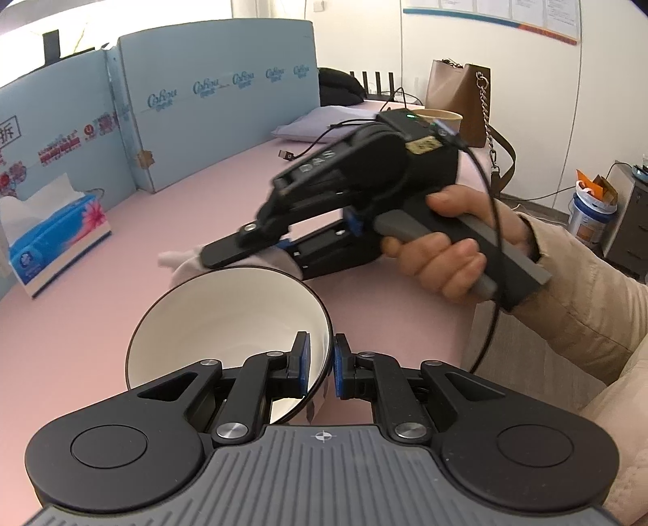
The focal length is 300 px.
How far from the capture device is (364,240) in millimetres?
226

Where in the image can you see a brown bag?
(458, 97)

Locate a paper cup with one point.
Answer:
(442, 117)

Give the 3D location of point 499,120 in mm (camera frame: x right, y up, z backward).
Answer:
(1152, 988, -1561)

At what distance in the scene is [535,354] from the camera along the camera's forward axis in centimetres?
93.1

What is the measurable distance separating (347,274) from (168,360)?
6.20 inches

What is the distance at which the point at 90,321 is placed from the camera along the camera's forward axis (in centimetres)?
22.3

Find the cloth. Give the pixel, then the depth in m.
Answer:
(182, 261), 0.188 m

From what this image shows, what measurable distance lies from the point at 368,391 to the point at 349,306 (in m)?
0.134

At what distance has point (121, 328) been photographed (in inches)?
8.56

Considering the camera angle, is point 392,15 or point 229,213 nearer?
point 229,213

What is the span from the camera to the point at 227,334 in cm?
17.1

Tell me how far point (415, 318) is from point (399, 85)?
2.043 m

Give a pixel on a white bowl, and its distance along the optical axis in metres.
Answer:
[227, 324], 0.172 metres

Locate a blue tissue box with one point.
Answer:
[53,239]

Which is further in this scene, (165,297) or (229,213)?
(229,213)

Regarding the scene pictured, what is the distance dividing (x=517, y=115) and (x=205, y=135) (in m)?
1.936

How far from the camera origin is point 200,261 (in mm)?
186

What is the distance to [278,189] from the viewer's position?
6.62 inches

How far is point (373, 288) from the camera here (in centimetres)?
23.9

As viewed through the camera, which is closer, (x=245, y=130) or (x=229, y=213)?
(x=229, y=213)

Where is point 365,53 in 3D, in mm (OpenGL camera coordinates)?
(292, 1527, -1704)
